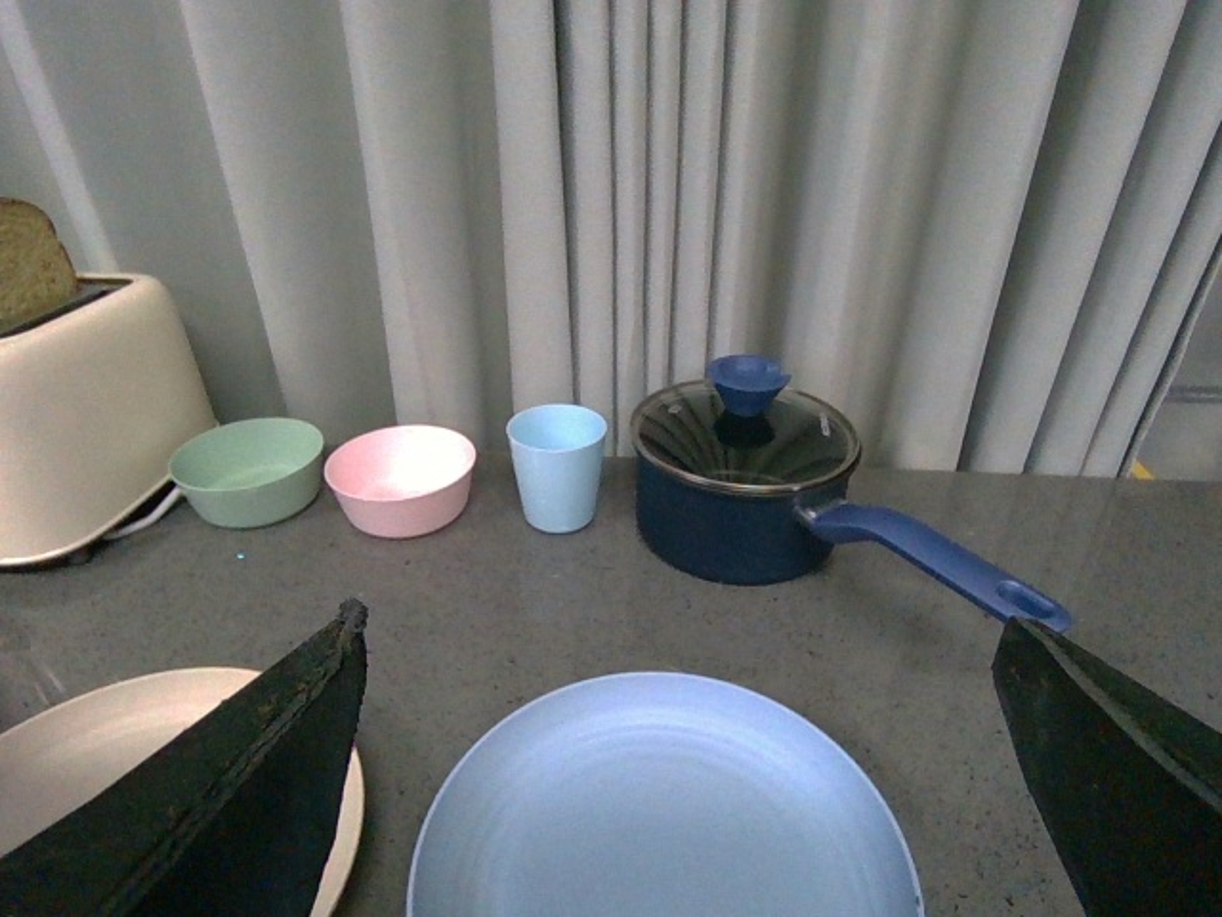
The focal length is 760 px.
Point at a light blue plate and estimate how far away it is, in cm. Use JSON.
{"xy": [659, 805], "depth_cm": 38.2}
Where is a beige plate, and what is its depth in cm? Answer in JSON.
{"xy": [115, 747], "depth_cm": 39.8}
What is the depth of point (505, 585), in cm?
54.2
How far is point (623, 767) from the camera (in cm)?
39.9
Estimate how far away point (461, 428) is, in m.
0.696
